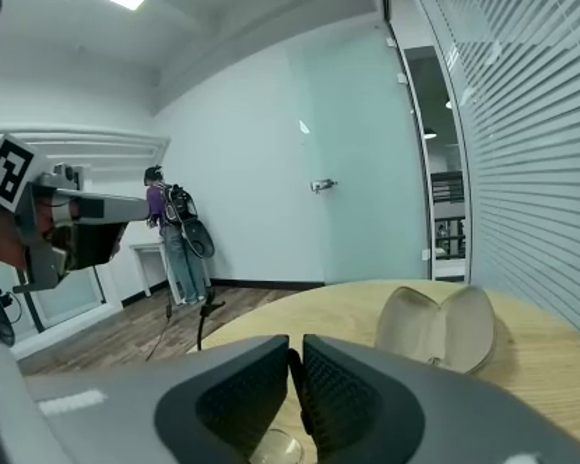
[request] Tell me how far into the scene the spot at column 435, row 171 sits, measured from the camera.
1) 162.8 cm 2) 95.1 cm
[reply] 1
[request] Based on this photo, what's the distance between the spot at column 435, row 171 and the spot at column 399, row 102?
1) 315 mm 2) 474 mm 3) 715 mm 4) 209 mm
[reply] 3
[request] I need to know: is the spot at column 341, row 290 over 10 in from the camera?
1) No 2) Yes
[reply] 2
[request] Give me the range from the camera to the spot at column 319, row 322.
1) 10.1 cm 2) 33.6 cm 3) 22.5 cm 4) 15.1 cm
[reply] 2
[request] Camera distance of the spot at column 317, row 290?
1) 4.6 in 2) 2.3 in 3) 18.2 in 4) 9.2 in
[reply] 3
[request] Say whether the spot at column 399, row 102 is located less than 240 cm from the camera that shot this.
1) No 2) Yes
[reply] 2
